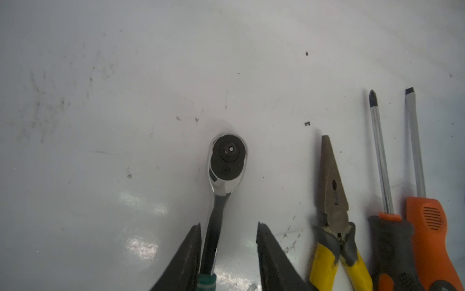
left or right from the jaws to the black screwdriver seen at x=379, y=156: Right
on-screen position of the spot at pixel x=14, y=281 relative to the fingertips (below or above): Below
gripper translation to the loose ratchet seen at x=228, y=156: Left: 0 millimeters / up: 31 millimeters / forward: 31 millimeters
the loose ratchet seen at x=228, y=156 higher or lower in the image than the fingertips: Higher
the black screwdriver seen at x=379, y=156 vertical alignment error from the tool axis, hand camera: Up: 10 millimeters
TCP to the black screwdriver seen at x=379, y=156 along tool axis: 64 millimeters
